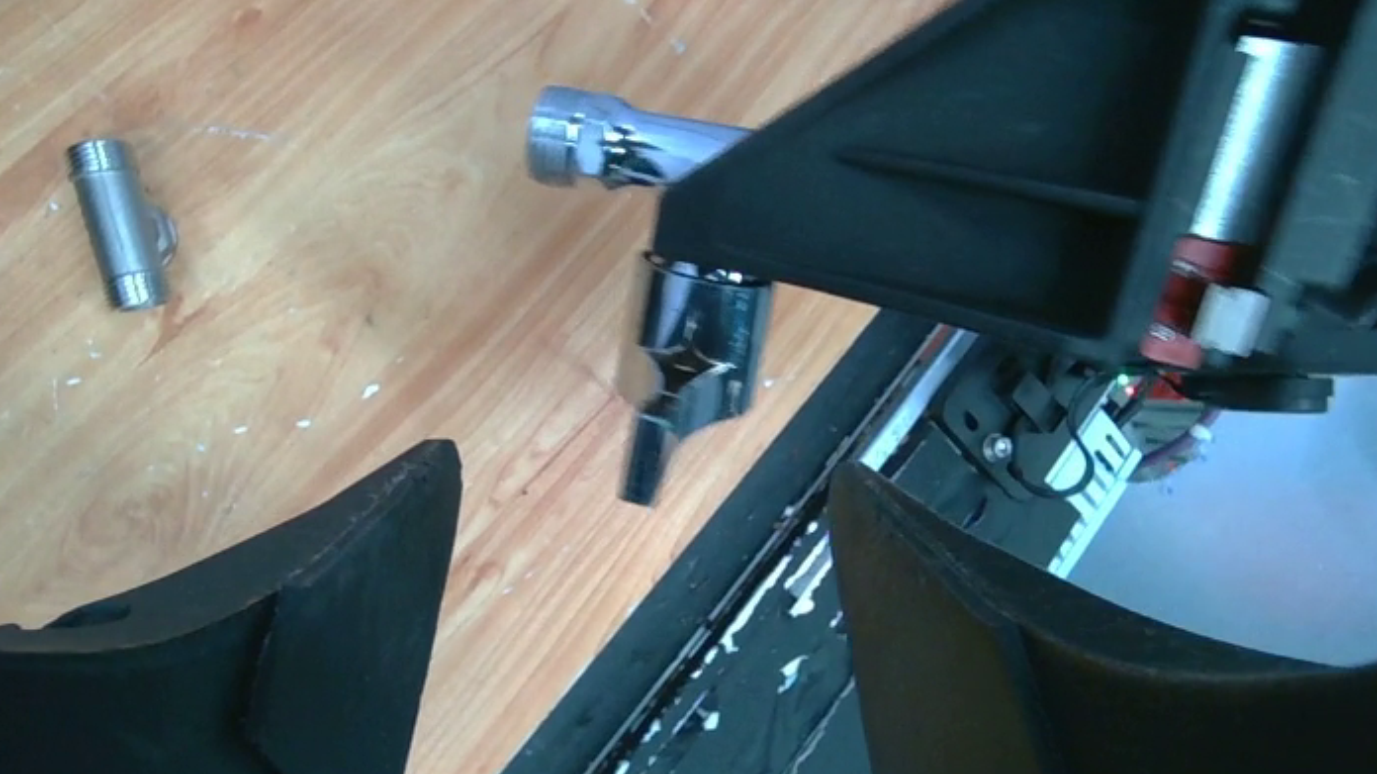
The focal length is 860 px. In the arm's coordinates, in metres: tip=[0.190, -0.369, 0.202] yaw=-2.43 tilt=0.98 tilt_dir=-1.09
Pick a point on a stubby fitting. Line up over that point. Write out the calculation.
Stubby fitting: at (133, 228)
Spot straight below the gripper: (486, 441)
Gap right in the image ≈ -0.117 m
Gap up in the image ≈ 0.065 m
Image right, in the arm's axes = (cos(yaw), sin(yaw)) = (cos(-2.43), sin(-2.43)) = (-0.757, -0.653)
Image up, in the arm's axes = (-sin(yaw), cos(yaw)) = (0.653, -0.757)
Move = gap right × image right + gap up × image up = -0.117 × (-0.757, -0.653) + 0.065 × (0.653, -0.757) = (0.131, 0.027) m
Goal = tip + move = (0.190, -0.369) + (0.131, 0.027) = (0.321, -0.342) m
Distance to move = √(0.131² + 0.027²) = 0.134 m
Lined up before the move (within 0.02 m)? 0.134 ≥ 0.02, so no
